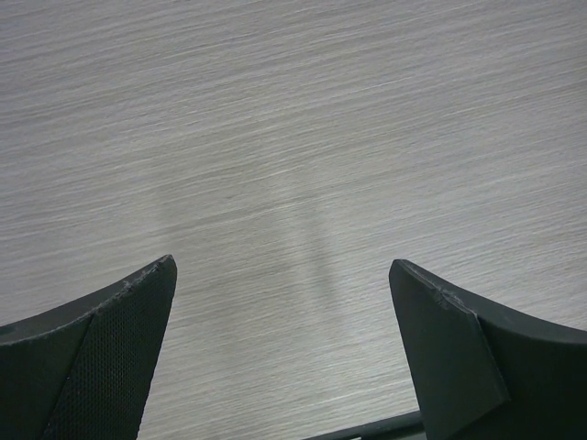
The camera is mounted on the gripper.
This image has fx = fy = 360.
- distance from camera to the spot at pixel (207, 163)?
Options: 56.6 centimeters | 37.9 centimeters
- 37.9 centimeters
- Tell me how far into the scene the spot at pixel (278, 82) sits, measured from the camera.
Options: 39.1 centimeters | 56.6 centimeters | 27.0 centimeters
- 39.1 centimeters
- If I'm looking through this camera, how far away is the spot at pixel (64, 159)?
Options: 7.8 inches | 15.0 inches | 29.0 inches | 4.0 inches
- 15.0 inches
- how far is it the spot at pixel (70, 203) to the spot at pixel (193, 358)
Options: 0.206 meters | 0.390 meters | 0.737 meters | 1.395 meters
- 0.206 meters
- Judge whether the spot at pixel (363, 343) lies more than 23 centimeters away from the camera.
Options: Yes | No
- Yes
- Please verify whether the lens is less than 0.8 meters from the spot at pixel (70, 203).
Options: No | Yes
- Yes
